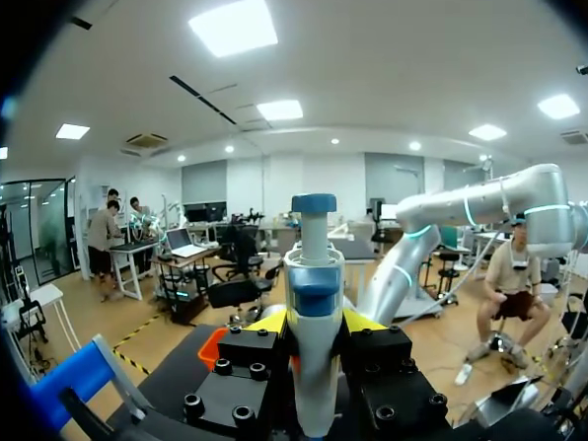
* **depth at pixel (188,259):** 1.85m
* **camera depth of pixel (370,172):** 4.95m
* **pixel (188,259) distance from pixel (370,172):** 4.56m
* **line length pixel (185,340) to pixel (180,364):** 0.14m
